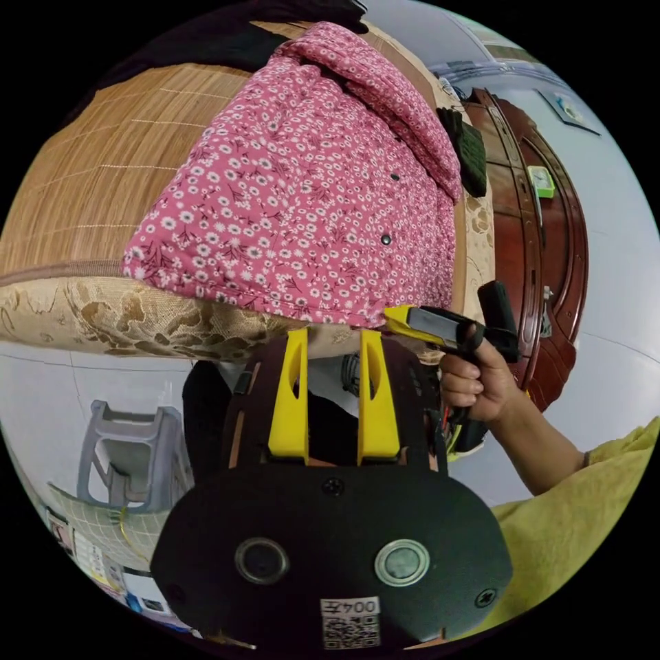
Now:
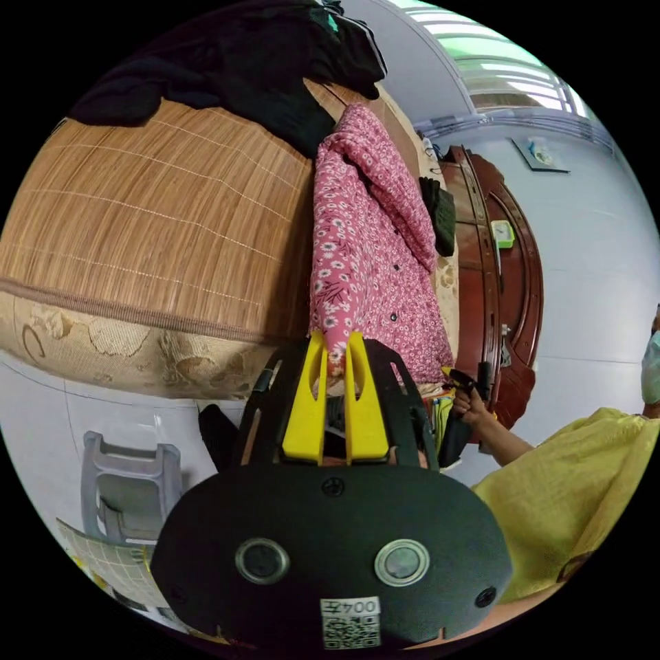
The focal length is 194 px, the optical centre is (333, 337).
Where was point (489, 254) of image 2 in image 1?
[528, 200]
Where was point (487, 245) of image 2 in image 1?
[524, 190]
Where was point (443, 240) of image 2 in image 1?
[471, 174]
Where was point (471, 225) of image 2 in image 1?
[505, 167]
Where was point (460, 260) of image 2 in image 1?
[494, 204]
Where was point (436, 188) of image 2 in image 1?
[458, 120]
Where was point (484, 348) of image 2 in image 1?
[523, 310]
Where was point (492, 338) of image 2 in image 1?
[533, 300]
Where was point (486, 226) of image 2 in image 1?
[522, 170]
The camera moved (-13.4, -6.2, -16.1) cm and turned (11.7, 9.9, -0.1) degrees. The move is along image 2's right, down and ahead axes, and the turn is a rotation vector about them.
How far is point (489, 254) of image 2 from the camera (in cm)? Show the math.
Match in image 1: (528, 200)
Lens distortion: too large to triangulate
Estimated depth ≈ 140.6 cm
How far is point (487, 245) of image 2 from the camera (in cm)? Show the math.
Match in image 1: (524, 190)
Lens distortion: too large to triangulate
Estimated depth ≈ 141.5 cm
